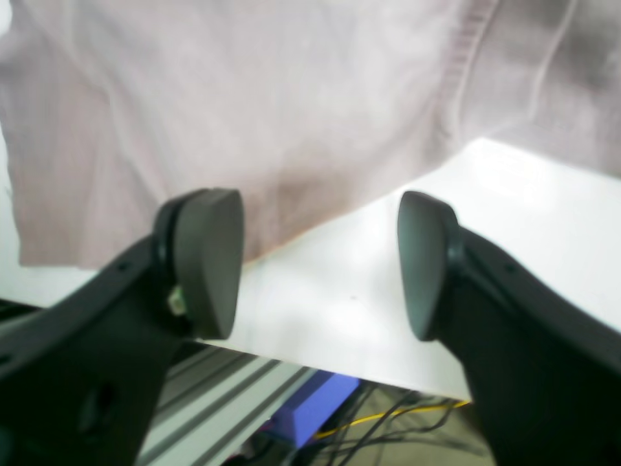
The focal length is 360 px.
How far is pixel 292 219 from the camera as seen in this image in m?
0.173

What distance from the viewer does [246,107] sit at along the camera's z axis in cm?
18.0

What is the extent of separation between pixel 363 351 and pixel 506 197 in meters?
0.085

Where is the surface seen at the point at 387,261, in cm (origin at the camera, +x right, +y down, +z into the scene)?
(3.3, 1.2, 15.0)

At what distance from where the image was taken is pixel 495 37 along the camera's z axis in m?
0.123

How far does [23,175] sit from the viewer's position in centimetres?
28.9

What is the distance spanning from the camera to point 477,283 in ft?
0.237

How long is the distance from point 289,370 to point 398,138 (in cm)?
26.6

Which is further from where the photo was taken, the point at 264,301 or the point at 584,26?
the point at 264,301

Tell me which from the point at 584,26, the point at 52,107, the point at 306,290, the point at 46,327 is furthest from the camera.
the point at 52,107

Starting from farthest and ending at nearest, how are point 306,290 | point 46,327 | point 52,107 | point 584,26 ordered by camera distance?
point 52,107 > point 306,290 > point 584,26 > point 46,327

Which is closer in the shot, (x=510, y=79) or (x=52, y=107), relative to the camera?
(x=510, y=79)

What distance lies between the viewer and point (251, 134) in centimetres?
18.0

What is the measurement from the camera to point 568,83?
114 mm

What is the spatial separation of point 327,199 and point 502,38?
89 mm

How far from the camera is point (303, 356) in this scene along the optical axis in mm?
168

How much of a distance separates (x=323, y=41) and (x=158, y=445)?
249 millimetres

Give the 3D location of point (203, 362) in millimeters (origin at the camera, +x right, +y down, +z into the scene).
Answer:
(-86, 104, 288)

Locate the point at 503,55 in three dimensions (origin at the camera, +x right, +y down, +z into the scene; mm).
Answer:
(68, -62, 122)

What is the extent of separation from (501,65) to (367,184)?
2.54 inches

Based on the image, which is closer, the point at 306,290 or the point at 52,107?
the point at 306,290

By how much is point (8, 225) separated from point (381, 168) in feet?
1.102

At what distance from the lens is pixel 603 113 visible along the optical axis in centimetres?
11.0
